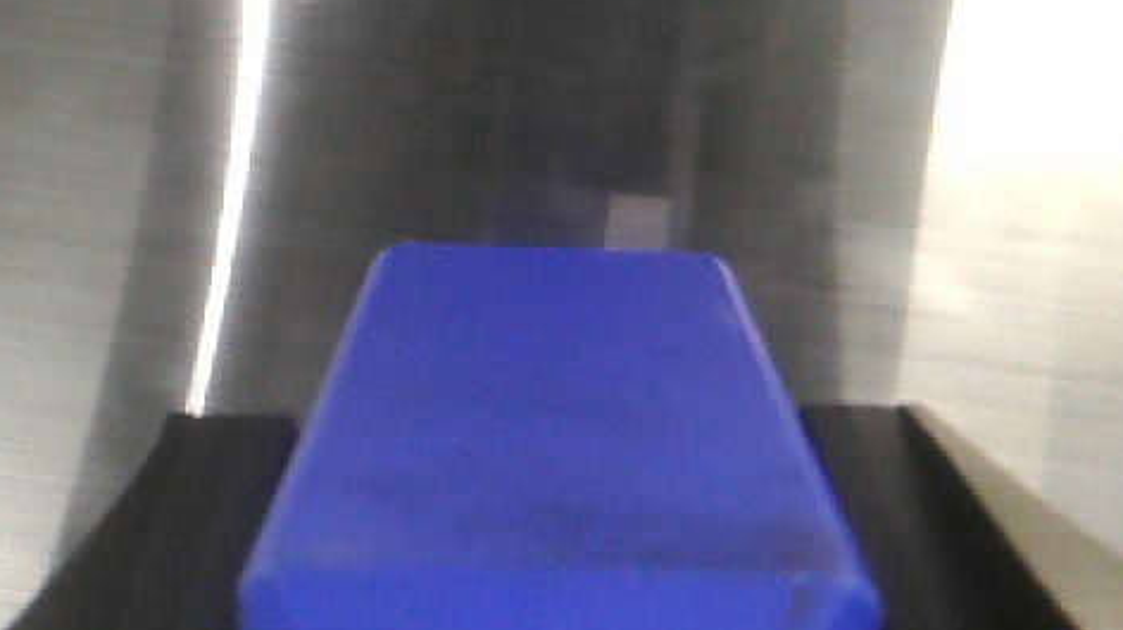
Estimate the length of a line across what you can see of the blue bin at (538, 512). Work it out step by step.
True size ≈ 3.8 cm
Edge pixels: (270, 512), (838, 512)
Apparent size = 838 − 270 = 568 px
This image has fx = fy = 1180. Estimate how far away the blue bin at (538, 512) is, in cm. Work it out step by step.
Distance from the camera = focal length × true size / apparent size = 1180 × 3.8 / 568 = 7.9 cm
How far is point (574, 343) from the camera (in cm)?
10.4
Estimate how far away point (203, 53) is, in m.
0.21
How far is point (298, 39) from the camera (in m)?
0.21
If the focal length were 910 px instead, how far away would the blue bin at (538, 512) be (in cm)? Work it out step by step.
Distance from the camera = focal length × true size / apparent size = 910 × 3.8 / 568 = 6.1 cm
